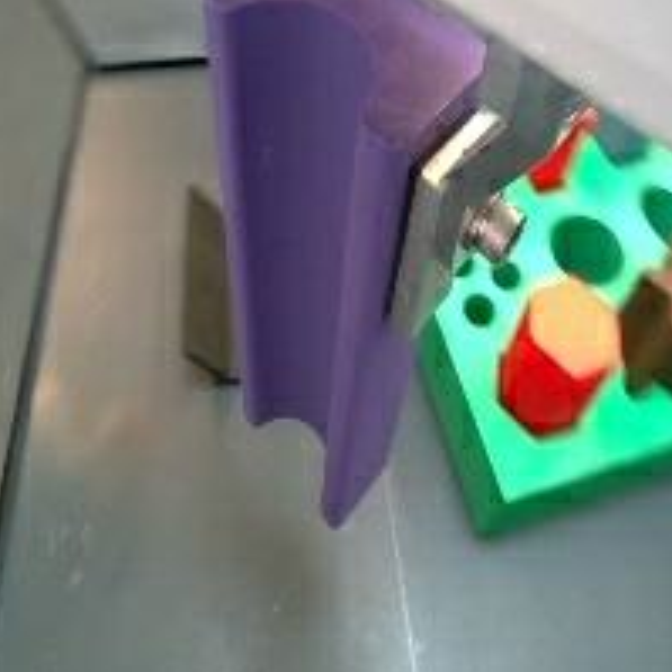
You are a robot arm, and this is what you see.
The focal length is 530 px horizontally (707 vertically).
Along the viewing direction, how far away is the block at pixel (592, 440)? 31.7 cm.
Estimate depth: pixel (170, 504). 33.3 cm.
Tell me: pixel (285, 663) or pixel (518, 258), which is nearer the camera? Pixel (285, 663).
How far away does pixel (599, 265) sit from the point where this was shot? 40.6 cm.
